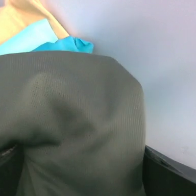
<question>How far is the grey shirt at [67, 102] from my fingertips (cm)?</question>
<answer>4.1 cm</answer>
